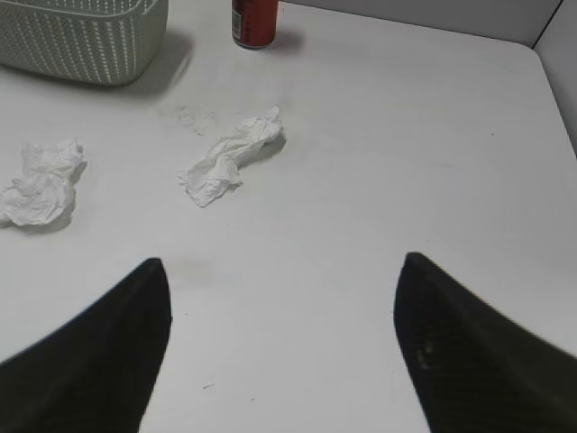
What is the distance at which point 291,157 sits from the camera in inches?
17.80

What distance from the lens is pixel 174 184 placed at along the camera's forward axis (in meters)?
0.414

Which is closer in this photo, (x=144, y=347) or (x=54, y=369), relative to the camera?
(x=54, y=369)

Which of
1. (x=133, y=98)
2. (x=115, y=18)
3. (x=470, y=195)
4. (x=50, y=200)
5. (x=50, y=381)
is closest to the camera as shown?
(x=50, y=381)

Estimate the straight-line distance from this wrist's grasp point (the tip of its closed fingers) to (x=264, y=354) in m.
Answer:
0.220

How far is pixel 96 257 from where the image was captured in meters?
0.357

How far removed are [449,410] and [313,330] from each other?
0.254m

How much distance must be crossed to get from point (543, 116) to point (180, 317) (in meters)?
0.478

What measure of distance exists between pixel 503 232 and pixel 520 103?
21.9 centimetres

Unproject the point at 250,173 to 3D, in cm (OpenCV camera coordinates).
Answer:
(-3.9, -2.6, 43.2)

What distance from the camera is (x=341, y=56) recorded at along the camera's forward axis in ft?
1.899

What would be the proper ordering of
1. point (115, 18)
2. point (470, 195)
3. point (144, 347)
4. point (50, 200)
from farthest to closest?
point (470, 195), point (115, 18), point (50, 200), point (144, 347)

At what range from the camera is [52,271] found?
0.345 metres

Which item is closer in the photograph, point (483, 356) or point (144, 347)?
point (483, 356)

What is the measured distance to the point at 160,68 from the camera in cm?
52.1

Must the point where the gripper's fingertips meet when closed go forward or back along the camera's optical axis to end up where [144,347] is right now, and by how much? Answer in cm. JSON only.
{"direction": "back", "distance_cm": 2.0}

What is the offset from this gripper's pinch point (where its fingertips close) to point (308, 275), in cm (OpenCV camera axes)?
(1.6, 3.7, 24.6)

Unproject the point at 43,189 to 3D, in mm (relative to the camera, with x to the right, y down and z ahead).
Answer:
(-206, -8, 373)

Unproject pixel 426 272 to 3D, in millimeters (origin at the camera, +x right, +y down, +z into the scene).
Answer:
(33, 17, 106)

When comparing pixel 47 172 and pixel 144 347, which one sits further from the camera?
pixel 47 172

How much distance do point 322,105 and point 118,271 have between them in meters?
0.287

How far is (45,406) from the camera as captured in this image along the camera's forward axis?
0.060 m

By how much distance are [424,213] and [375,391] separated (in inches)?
7.00

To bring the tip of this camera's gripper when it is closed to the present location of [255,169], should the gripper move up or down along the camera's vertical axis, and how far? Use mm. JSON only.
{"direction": "up", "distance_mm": 56}

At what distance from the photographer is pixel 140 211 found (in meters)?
0.390

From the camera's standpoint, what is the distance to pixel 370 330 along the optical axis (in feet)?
1.125

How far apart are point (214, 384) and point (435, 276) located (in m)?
0.245
